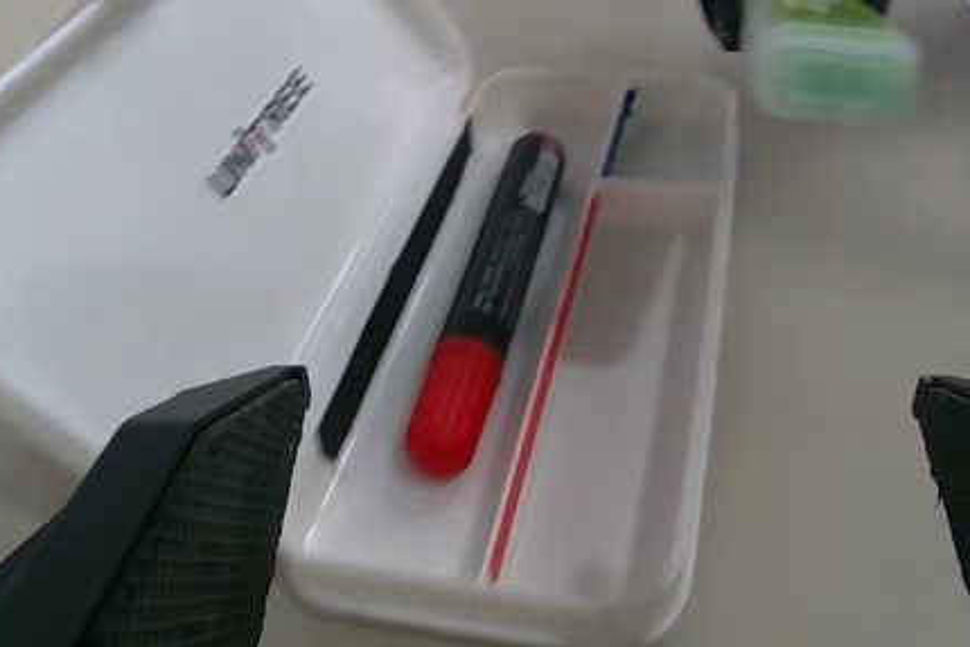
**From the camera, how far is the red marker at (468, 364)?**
about 220 mm

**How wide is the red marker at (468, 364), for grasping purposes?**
about 17 mm

